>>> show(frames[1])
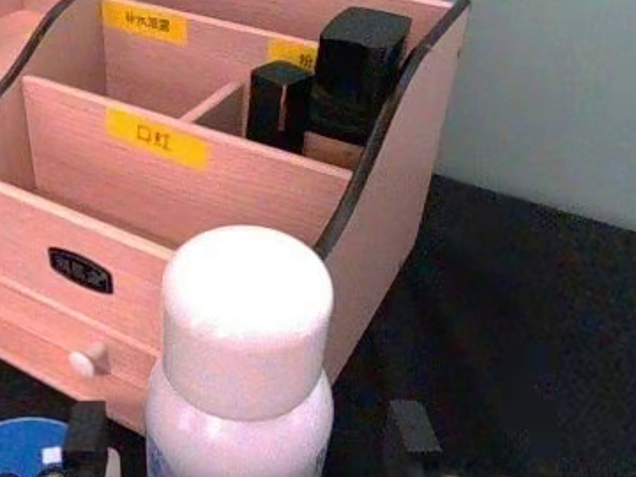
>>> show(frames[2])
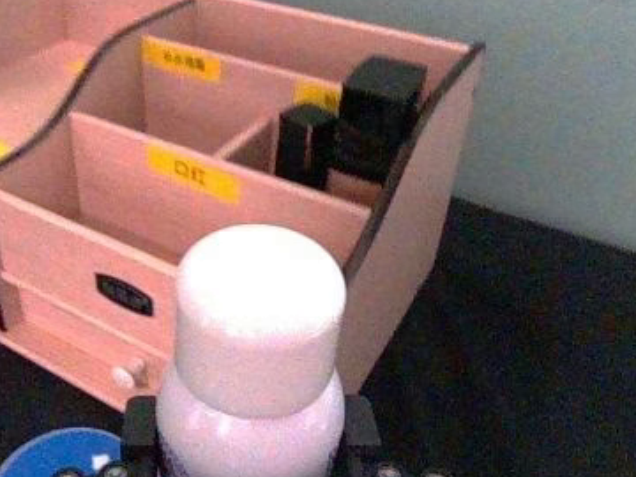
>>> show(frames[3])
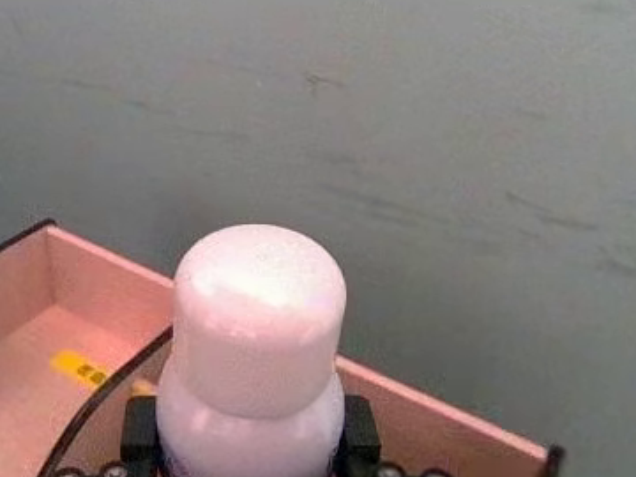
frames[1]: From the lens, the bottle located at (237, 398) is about 14 centimetres away.
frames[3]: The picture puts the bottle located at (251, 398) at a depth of 13 centimetres.
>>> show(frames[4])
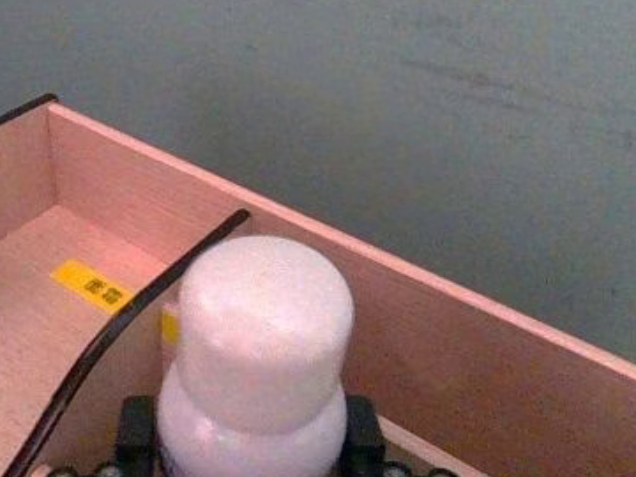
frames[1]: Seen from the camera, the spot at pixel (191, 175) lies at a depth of 28 centimetres.
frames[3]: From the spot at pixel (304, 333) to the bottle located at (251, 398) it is 2 centimetres.
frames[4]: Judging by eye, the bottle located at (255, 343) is 14 centimetres from the camera.
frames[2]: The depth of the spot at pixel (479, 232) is 46 centimetres.
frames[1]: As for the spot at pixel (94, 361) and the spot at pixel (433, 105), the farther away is the spot at pixel (433, 105).
